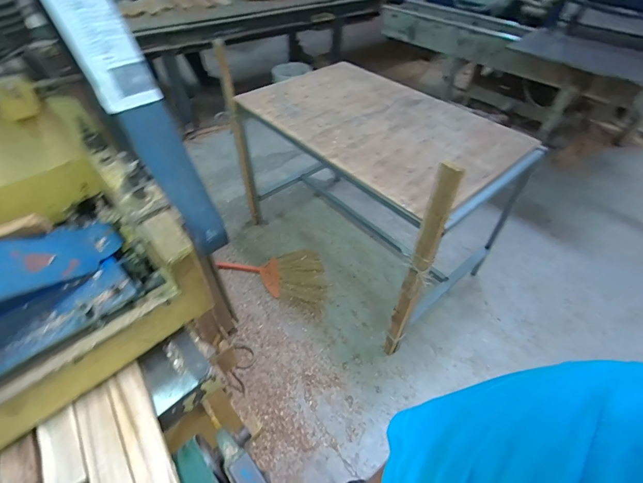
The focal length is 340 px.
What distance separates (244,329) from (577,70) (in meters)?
1.99

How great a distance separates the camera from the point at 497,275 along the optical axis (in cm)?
179.9

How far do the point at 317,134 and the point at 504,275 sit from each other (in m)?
1.25

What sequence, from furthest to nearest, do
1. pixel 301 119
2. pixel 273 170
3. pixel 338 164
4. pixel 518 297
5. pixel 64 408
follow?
pixel 273 170
pixel 518 297
pixel 301 119
pixel 338 164
pixel 64 408

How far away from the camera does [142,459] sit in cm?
56.7

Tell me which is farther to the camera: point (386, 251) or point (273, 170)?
point (273, 170)

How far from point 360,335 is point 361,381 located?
8.69 inches

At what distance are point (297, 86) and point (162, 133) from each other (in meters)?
0.96

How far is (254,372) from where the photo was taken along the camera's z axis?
57.61 inches

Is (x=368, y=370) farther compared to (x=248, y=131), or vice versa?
(x=248, y=131)

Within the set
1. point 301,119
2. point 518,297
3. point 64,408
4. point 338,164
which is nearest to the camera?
point 64,408

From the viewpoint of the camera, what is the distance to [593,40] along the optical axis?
5.661ft

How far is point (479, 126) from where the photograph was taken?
1.30 meters

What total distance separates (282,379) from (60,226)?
103.9 cm

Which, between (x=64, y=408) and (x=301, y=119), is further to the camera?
(x=301, y=119)

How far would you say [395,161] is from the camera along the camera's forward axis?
1198 millimetres

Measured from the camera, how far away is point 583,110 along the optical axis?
203.3cm

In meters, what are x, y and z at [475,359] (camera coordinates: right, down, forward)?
(0.681, 0.521, 1.490)

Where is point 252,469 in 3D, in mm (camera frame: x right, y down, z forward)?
(-119, 392, 581)

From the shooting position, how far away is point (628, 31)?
5.668 feet

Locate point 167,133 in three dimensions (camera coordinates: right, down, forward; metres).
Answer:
(-0.342, -0.239, 0.747)

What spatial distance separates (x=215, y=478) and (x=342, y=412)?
2.872 ft

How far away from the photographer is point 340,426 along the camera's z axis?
1323mm
